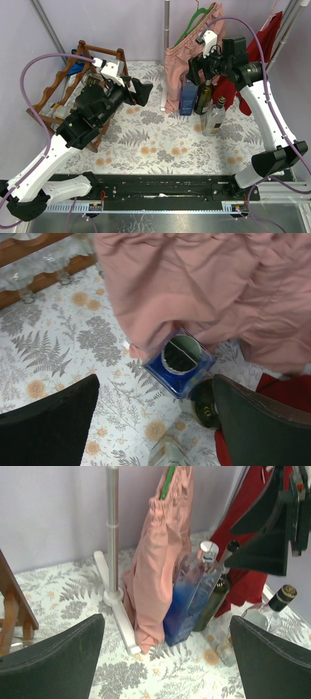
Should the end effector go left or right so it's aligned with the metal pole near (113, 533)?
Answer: From the hand's current position, the metal pole near (113, 533) is to the left.
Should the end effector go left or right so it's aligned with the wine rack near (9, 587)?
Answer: From the hand's current position, the wine rack near (9, 587) is to the left.
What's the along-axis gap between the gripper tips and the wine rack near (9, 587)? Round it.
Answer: The gripper's remaining advance to be level with the wine rack near (9, 587) is 0.19 metres.
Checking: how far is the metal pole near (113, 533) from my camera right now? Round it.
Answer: The distance from the camera to the metal pole near (113, 533) comes out to 0.46 metres.
